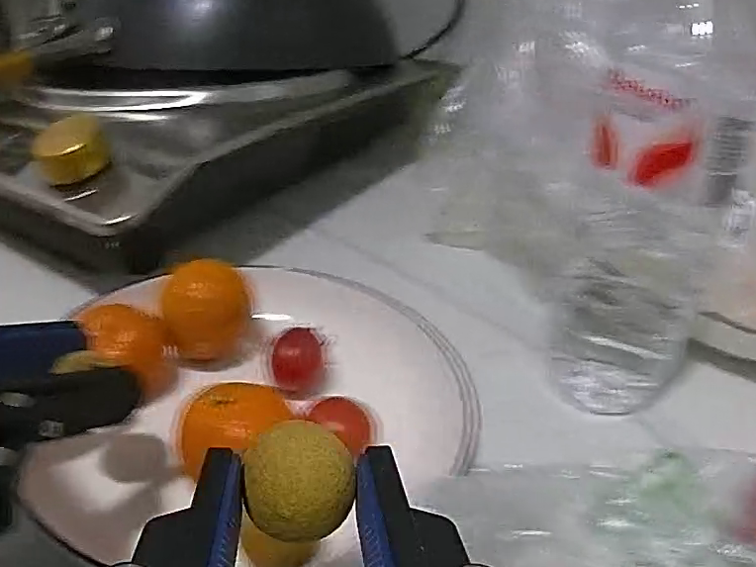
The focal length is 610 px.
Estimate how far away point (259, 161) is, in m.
0.37
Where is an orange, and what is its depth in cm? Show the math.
Pixel: (208, 302)
Opposite edges: (206, 259), (206, 360)
Size in the image = 360 − 259 = 101 px
Actual size ≈ 4.3 cm
Distance from the camera = focal length × actual size ÷ size in the image = 610 × 4.3 ÷ 101 = 26.0 cm
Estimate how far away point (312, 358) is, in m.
0.24
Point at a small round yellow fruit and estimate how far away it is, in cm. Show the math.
Pixel: (296, 467)
Opposite edges: (297, 419), (301, 541)
Size in the image = √((301 − 297)² + (541 − 419)²) = 122 px
Actual size ≈ 2.4 cm
Distance from the camera = focal length × actual size ÷ size in the image = 610 × 2.4 ÷ 122 = 12.0 cm
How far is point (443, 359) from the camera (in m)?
0.24
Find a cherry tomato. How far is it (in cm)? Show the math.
Pixel: (296, 350)
Opposite edges: (297, 327), (297, 395)
Size in the image = 395 − 327 = 68 px
Actual size ≈ 2.8 cm
Distance from the camera = focal length × actual size ÷ size in the image = 610 × 2.8 ÷ 68 = 25.1 cm
